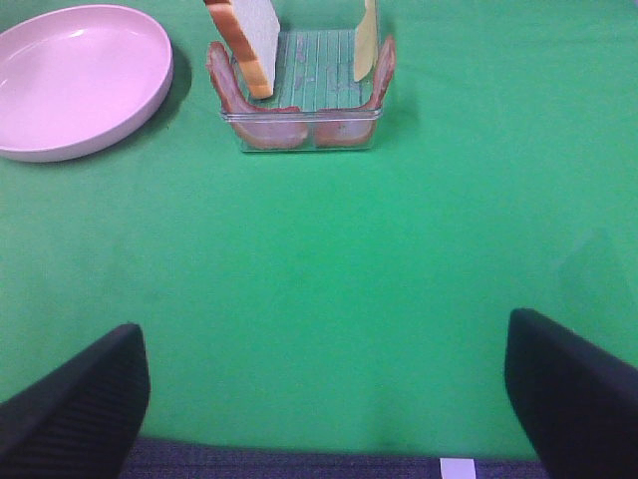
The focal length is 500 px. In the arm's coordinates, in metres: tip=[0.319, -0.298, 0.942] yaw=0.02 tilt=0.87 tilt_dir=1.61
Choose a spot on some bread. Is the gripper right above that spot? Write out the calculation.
Bread: pixel (246, 24)
Spot straight below the gripper: (316, 440)
Gap right in the picture ~ -0.060 m
Gap up in the picture ~ 0.323 m
Picture right, in the arm's axes = (cos(yaw), sin(yaw)) = (cos(0.02), sin(0.02)) = (1.000, 0.020)
Picture up, in the arm's axes = (-sin(yaw), cos(yaw)) = (-0.020, 1.000)
Move = gap right * picture right + gap up * picture up = -0.060 * (1.000, 0.020) + 0.323 * (-0.020, 1.000) = (-0.066, 0.322) m
Target = tip + move = (0.319, -0.298) + (-0.066, 0.322) = (0.253, 0.024) m
Distance to move = sqrt((-0.066)**2 + 0.322**2) = 0.329 m
Lined up (within 0.02 m)? 0.329 >= 0.02, so no
